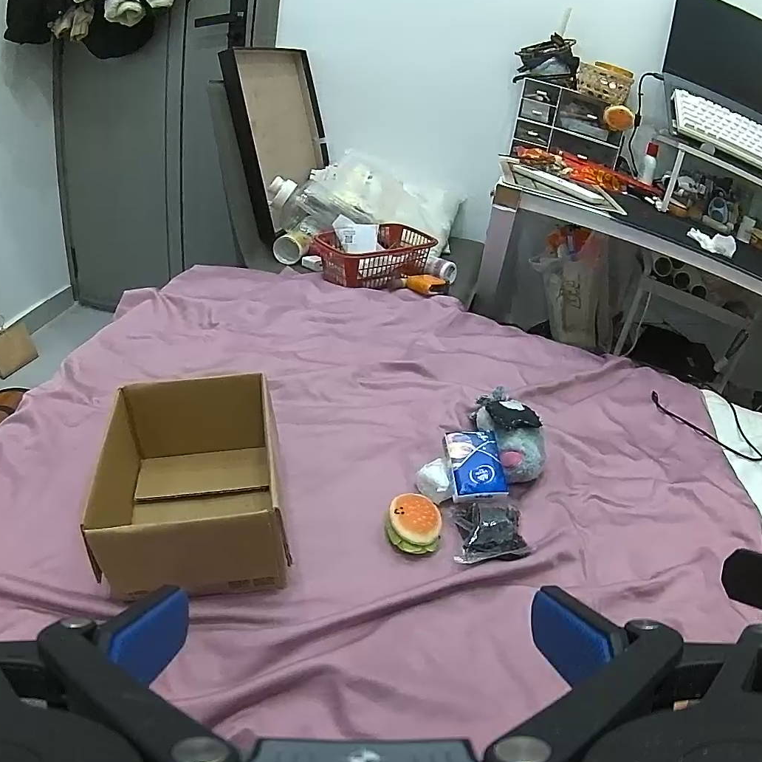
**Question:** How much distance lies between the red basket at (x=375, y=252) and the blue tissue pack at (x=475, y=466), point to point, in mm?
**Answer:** About 515 mm.

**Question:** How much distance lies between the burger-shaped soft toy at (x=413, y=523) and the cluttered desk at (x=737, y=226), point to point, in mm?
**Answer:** About 1004 mm.

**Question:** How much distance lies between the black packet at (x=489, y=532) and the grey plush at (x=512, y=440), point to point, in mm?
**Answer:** About 105 mm.

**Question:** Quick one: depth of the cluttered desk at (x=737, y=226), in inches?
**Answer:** About 34.8 in.

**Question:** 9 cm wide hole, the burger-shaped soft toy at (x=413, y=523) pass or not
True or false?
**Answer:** True.

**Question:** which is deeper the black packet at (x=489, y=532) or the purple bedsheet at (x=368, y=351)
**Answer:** The purple bedsheet.

